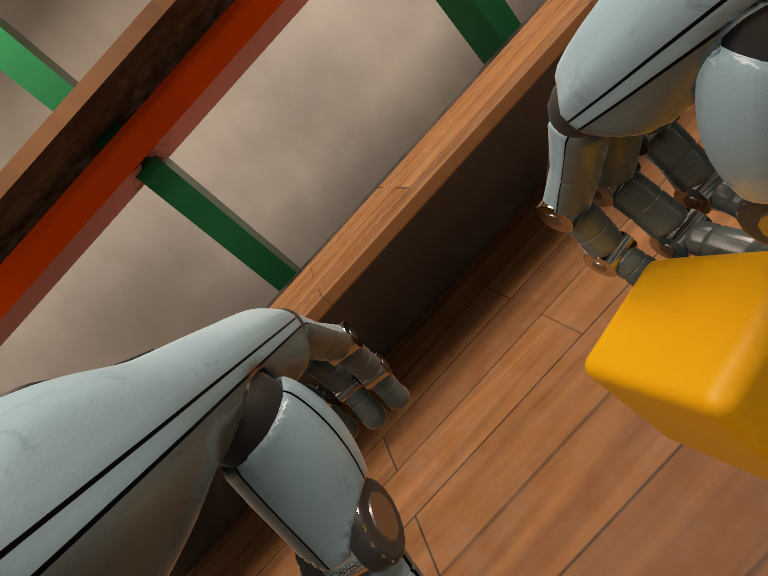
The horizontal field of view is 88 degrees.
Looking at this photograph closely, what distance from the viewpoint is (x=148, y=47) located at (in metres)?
1.148

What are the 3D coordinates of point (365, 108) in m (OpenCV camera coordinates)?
(-0.106, -1.026, 2.288)

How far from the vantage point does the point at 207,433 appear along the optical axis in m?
0.076

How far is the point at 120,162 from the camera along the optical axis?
128.0 cm

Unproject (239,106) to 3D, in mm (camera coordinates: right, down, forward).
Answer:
(-770, -967, 2133)

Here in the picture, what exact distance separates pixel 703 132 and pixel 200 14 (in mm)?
1576

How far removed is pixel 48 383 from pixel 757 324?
16.6 centimetres

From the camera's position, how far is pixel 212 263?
2.290m

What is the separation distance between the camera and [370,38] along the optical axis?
2.207 m

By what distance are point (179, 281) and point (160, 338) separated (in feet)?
1.180

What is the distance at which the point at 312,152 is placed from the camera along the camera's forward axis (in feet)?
7.467

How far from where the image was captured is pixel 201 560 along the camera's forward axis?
1010 millimetres

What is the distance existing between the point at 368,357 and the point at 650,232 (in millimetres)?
143

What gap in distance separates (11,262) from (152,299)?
1.003m

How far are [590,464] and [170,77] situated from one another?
4.877 feet

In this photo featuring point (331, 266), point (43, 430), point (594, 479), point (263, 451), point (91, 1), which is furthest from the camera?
point (91, 1)

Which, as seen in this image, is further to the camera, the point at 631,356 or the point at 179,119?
the point at 179,119

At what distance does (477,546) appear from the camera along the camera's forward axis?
498mm

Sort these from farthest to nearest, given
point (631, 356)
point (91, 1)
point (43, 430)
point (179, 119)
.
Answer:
1. point (91, 1)
2. point (179, 119)
3. point (631, 356)
4. point (43, 430)

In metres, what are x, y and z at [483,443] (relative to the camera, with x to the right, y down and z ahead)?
(0.149, 0.232, 0.598)

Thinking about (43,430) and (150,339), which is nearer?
(43,430)

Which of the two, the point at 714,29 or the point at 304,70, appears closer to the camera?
the point at 714,29

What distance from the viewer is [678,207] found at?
0.527 ft
